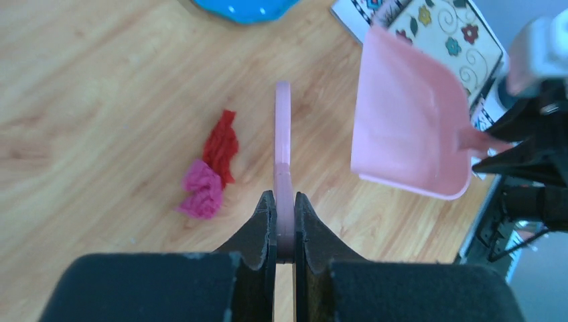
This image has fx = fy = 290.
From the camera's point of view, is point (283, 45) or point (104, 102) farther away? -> point (283, 45)
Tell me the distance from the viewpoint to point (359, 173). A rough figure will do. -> 23 cm
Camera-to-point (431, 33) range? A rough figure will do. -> 50 cm
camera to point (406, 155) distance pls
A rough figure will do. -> 27 cm
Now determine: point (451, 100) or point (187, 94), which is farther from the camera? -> point (187, 94)
